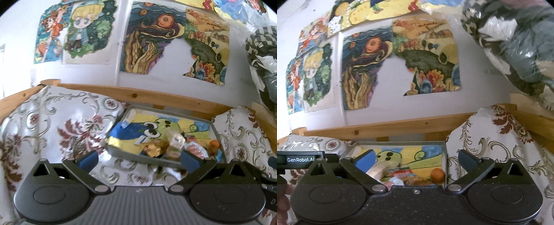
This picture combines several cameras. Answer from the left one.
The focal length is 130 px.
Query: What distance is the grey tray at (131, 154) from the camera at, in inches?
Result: 12.7 inches.
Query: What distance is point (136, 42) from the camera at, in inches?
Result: 19.4 inches.
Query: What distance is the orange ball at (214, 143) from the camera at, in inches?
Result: 14.4 inches.
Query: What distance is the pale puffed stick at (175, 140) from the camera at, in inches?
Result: 12.3 inches.
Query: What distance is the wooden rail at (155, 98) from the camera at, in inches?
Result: 20.7 inches.
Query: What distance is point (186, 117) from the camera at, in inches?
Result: 20.2 inches.
